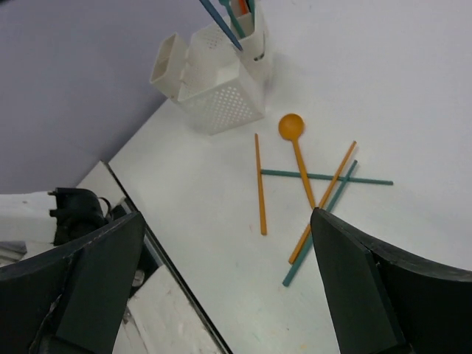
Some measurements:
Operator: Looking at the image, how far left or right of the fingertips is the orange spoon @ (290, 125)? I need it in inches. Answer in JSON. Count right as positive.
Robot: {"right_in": 3.6}
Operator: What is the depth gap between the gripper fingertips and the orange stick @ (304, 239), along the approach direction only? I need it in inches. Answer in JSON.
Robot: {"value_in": 3.8}
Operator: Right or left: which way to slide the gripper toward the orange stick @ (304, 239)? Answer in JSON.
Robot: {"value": "right"}
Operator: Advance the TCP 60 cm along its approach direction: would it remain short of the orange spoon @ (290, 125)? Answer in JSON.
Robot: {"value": false}
